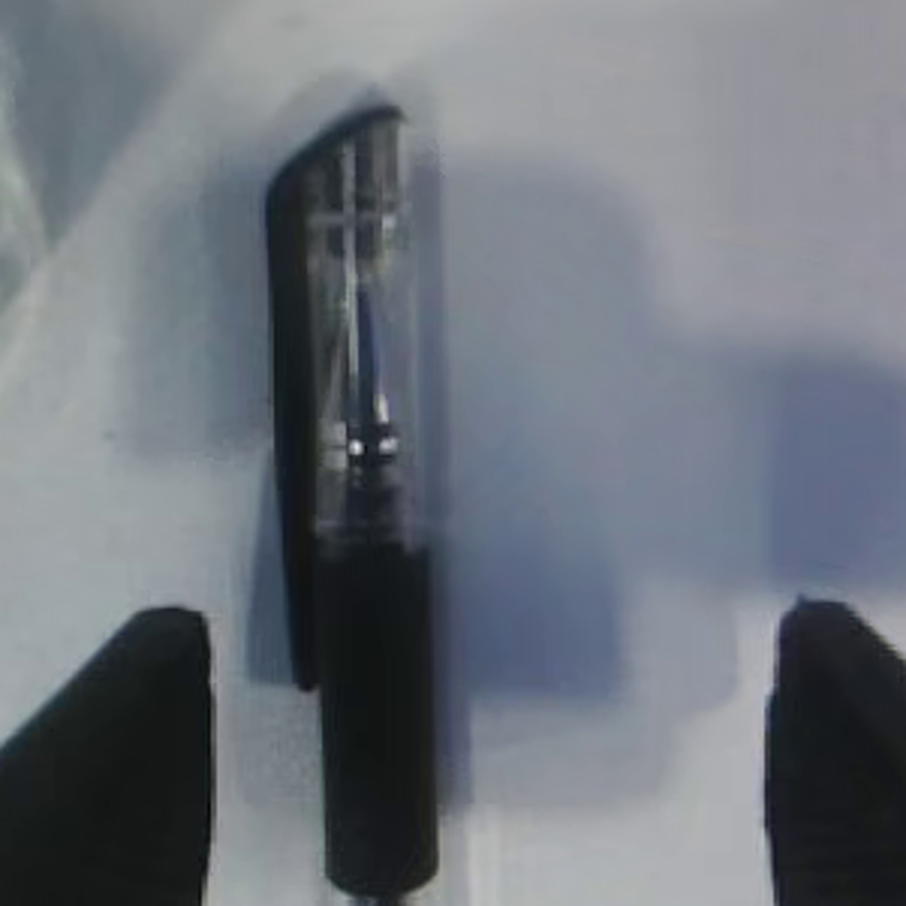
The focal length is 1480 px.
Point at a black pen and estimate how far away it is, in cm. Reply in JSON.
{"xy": [338, 203], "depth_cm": 12.3}
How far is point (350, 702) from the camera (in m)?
0.128
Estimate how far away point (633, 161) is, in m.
0.126
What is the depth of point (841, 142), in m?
0.125
